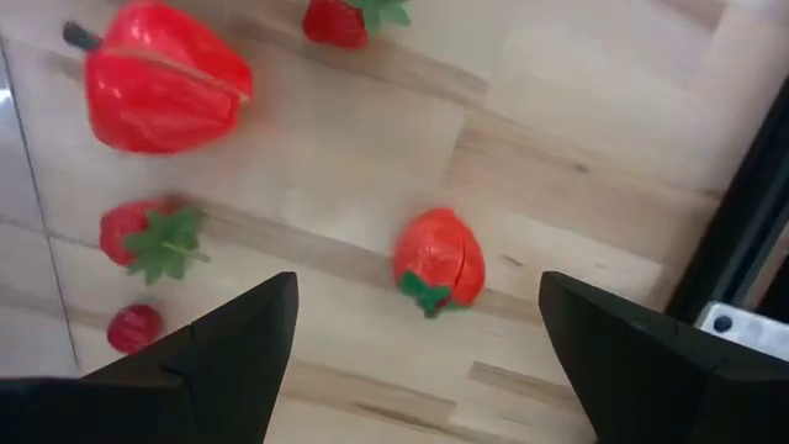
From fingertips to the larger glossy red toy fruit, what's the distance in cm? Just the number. 12.0
